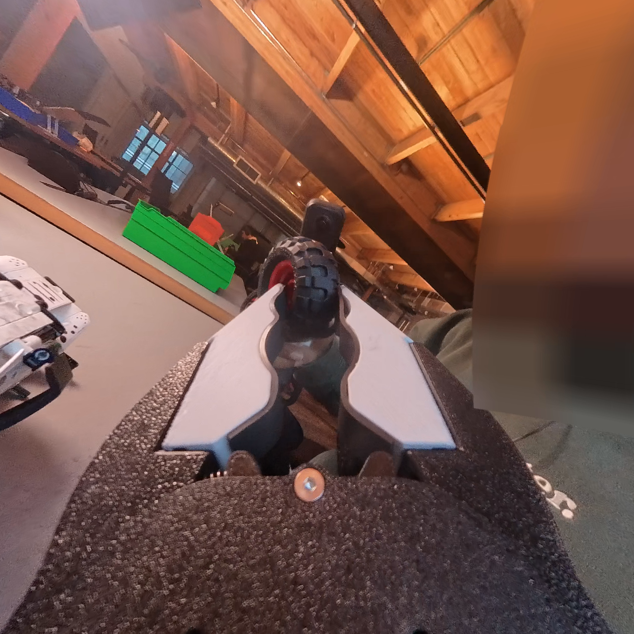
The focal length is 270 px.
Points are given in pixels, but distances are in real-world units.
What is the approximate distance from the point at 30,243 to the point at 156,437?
55.9 centimetres

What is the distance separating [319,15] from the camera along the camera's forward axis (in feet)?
9.39

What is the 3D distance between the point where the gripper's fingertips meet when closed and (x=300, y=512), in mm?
115

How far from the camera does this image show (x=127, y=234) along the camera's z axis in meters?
0.68

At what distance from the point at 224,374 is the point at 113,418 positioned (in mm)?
223

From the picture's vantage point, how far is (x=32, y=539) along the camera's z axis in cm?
13.7

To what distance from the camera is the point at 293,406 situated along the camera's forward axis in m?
2.37

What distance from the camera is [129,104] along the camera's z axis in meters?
4.14

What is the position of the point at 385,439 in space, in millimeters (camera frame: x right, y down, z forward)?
(17, 30, 65)

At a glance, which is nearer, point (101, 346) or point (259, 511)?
point (259, 511)

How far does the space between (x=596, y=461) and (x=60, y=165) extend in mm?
1240

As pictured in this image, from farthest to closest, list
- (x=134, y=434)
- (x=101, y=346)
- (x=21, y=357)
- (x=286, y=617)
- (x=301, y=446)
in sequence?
1. (x=301, y=446)
2. (x=101, y=346)
3. (x=21, y=357)
4. (x=134, y=434)
5. (x=286, y=617)

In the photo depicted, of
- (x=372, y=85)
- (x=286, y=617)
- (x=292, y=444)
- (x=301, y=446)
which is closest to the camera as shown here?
(x=286, y=617)

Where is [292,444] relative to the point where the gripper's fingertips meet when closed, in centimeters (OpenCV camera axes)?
(-3.4, 18.8, 20.8)

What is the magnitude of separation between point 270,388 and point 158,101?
16.451ft

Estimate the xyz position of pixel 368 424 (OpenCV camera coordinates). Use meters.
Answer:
(0.013, 0.028, 0.068)

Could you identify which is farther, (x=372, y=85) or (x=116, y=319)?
(x=372, y=85)

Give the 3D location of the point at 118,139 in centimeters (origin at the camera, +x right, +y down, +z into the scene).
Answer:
(-307.8, -275.1, 412.2)

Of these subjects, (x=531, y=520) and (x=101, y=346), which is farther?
(x=101, y=346)

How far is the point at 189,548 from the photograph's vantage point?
44 millimetres

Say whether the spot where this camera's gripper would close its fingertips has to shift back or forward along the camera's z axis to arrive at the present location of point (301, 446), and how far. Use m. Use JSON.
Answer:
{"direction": "forward", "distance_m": 0.252}

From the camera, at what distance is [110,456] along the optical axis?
6.0 centimetres

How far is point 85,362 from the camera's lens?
26.9cm

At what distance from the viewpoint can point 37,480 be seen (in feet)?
0.52

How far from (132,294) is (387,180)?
4.37 m

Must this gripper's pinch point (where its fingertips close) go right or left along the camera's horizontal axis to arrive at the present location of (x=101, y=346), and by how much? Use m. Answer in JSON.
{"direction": "left", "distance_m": 0.247}
